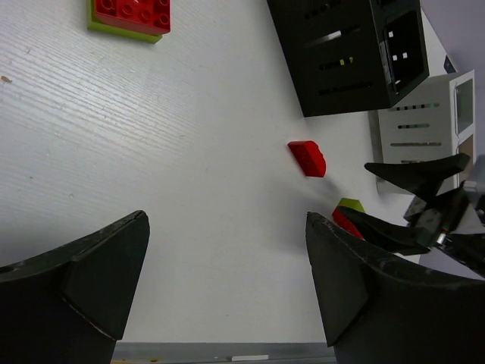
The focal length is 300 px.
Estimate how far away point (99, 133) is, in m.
0.278
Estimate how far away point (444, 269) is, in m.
0.721
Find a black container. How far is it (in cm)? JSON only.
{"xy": [356, 52], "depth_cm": 33.0}
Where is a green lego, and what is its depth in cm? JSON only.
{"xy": [95, 24], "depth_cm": 25.5}
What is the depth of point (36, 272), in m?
0.072
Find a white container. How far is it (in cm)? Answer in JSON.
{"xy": [430, 127], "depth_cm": 46.4}
